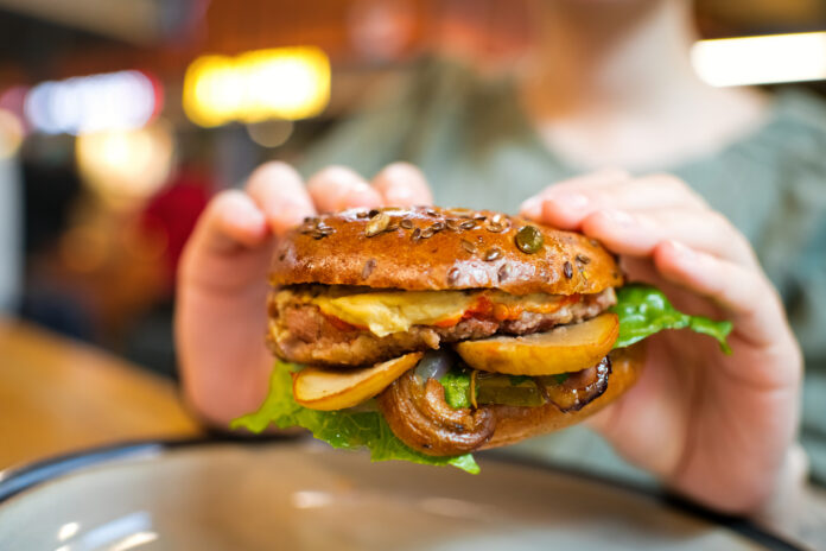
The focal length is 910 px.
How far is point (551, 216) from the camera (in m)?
0.29
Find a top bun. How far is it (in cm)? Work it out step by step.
Location: (440, 252)
Edges: (279, 245), (616, 264)
Size in pixels = √((616 − 279)² + (264 − 245)²) = 338 px
Physical size ≈ 9.7 cm
Depth = focal length × physical size ÷ size in pixels = 910 × 9.7 ÷ 338 = 26.1 cm
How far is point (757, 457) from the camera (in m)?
0.33
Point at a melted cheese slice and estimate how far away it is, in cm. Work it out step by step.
Location: (421, 308)
Edges: (322, 310), (569, 298)
Size in pixels = √((569 − 322)² + (310 − 298)²) = 247 px
Physical size ≈ 7.0 cm
Depth = focal length × physical size ÷ size in pixels = 910 × 7.0 ÷ 247 = 25.8 cm
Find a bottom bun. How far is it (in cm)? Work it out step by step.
Location: (488, 422)
Edges: (391, 429), (635, 381)
Size in pixels = √((635 − 391)² + (429 − 381)²) = 249 px
Physical size ≈ 7.1 cm
Depth = focal length × physical size ÷ size in pixels = 910 × 7.1 ÷ 249 = 25.9 cm
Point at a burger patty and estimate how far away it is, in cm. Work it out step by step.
Location: (369, 348)
Edges: (267, 336), (614, 301)
Size in pixels = √((614 − 267)² + (336 − 301)²) = 349 px
Physical size ≈ 10.4 cm
Depth = focal length × physical size ÷ size in pixels = 910 × 10.4 ÷ 349 = 27.1 cm
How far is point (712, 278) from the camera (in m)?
0.28
